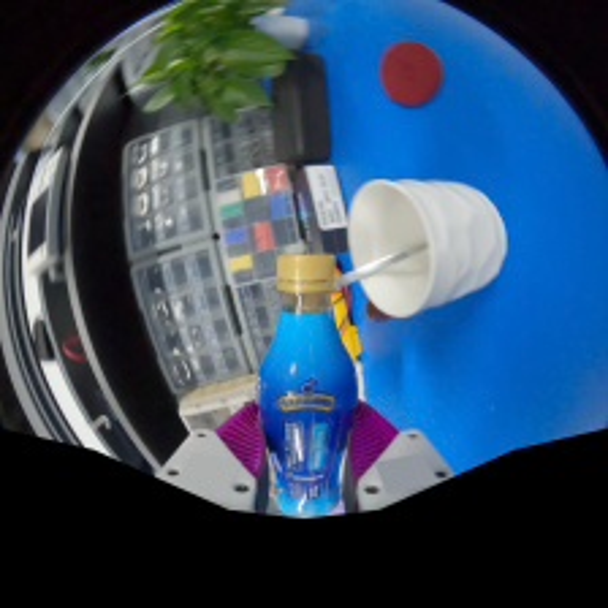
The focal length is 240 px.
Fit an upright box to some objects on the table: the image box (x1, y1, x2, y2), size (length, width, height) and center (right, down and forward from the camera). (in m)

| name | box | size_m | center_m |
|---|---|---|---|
| white cup | [347, 179, 508, 318] | [0.082, 0.080, 0.093] | [0.092, -0.045, 0.141] |

